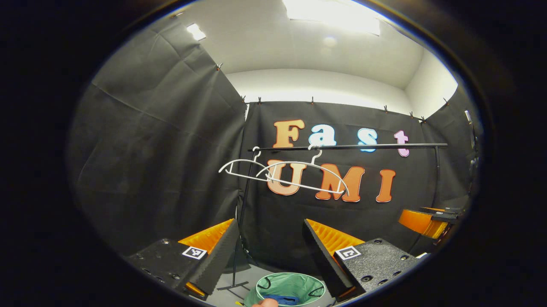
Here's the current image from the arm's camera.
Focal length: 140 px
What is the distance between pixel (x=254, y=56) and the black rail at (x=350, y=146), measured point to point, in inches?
89.6
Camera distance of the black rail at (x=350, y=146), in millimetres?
443
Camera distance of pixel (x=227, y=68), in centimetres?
203.8
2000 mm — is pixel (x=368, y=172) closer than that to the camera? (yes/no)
Yes
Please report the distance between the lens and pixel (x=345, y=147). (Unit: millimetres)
455
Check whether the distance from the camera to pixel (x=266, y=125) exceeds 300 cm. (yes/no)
No
